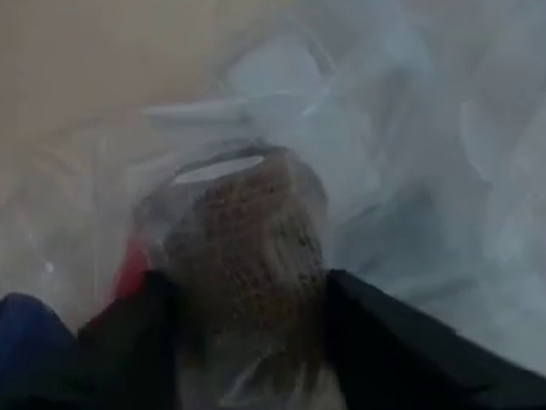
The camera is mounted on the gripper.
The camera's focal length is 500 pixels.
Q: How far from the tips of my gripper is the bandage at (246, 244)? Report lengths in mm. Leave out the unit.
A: 20
